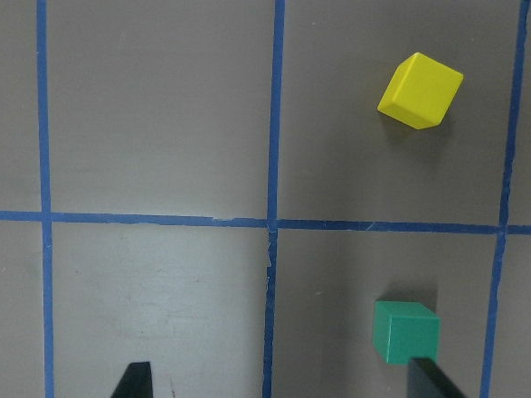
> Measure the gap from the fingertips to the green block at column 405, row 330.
28.5 cm
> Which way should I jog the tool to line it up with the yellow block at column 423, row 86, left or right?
Right
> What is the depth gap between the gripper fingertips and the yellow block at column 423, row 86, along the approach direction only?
23.8 cm
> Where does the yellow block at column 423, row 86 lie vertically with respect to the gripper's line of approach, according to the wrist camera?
Up: 15.1 cm
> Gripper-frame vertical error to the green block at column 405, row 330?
Down: 7.7 cm
